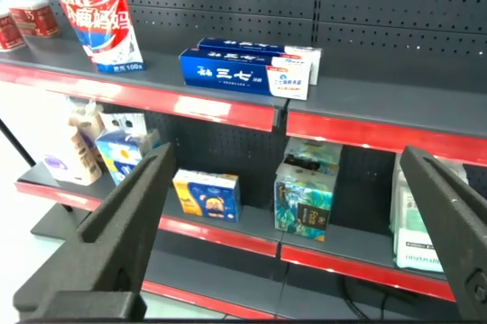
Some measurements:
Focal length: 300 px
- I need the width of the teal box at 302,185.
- About 129 mm.
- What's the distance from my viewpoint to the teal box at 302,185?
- About 649 mm.
